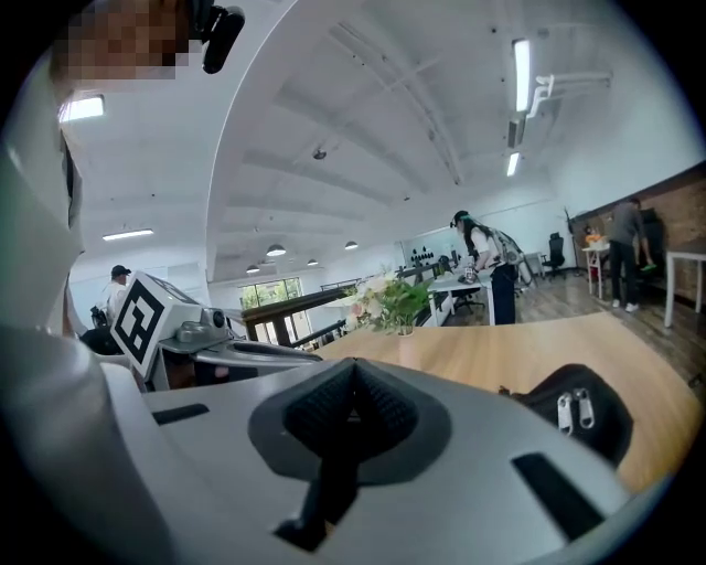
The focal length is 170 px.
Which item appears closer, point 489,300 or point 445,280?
point 489,300

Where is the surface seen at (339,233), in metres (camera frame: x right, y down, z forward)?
(-0.589, -1.769, 6.239)

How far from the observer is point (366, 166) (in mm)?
3479

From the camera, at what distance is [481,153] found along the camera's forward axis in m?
2.919

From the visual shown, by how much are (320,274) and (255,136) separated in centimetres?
468.9

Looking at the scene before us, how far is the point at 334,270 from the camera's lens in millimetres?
6140

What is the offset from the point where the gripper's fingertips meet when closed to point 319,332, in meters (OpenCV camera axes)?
(-0.207, 0.271, 0.869)

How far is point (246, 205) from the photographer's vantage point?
3.626m

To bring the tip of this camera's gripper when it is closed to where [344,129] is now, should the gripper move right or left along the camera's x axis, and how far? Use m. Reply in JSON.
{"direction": "left", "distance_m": 0.164}

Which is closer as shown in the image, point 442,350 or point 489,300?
point 442,350

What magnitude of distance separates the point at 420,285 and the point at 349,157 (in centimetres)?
376.3

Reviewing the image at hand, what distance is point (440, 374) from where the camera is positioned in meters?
0.391

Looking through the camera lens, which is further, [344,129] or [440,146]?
[440,146]

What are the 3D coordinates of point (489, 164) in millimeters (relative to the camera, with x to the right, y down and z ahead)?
(3746, -3190, 3323)

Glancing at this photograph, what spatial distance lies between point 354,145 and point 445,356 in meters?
3.680

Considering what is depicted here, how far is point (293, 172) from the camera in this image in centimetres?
318.8

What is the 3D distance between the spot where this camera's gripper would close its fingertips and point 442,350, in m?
0.543

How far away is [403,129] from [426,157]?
1.187m

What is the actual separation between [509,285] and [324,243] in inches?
226.49

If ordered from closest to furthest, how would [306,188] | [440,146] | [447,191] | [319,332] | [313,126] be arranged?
[319,332] → [313,126] → [440,146] → [306,188] → [447,191]

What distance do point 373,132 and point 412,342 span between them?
3512mm

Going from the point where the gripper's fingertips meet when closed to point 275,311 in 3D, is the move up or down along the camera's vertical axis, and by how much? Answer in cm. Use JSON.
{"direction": "down", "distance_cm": 10.7}

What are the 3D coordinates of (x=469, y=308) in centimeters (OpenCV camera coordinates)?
(217.2, 54.8, 277.0)

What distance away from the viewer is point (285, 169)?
302.6 cm

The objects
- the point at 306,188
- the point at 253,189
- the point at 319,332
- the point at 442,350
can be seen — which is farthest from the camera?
the point at 306,188

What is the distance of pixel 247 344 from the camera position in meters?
0.147

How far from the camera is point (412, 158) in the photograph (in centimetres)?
330.7
